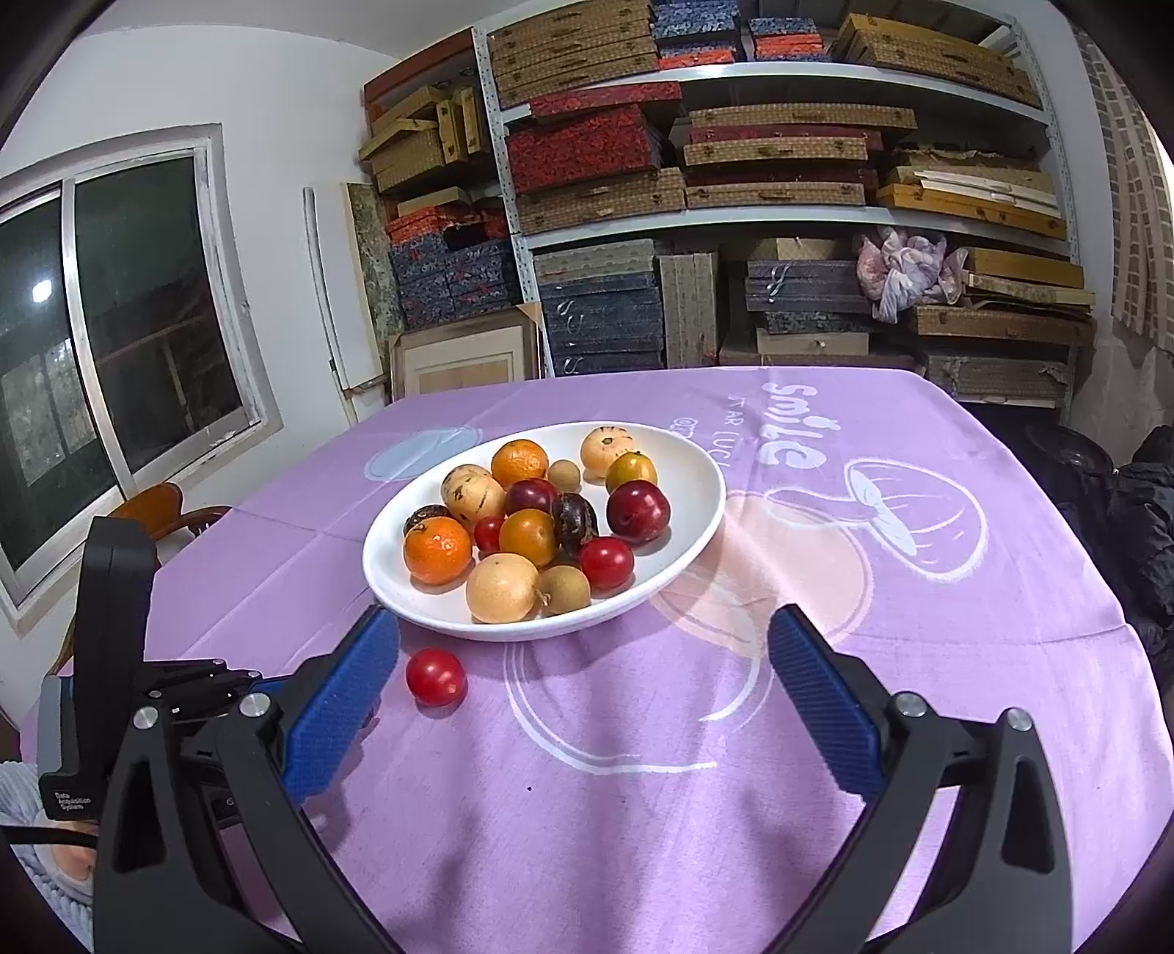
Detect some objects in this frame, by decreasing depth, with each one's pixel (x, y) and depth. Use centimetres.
blue patterned box: [419, 256], 151.8 cm
blue patterned box: [566, 365], 150.4 cm
wooden picture frame: [501, 346], 141.7 cm
red patterned box: [695, 134], 98.9 cm
red patterned box: [618, 140], 97.2 cm
beige round fruit: [604, 445], 36.7 cm
beige round fruit: [564, 475], 35.6 cm
beige round fruit: [635, 465], 31.7 cm
white oval plate: [693, 485], 31.5 cm
red cherry tomato: [534, 493], 30.8 cm
beige round fruit: [469, 492], 30.5 cm
red cherry tomato: [486, 530], 29.6 cm
red cherry tomato: [637, 512], 27.3 cm
red cherry tomato: [607, 562], 24.5 cm
beige round fruit: [502, 588], 23.3 cm
beige round fruit: [562, 589], 23.1 cm
red cherry tomato: [434, 676], 19.9 cm

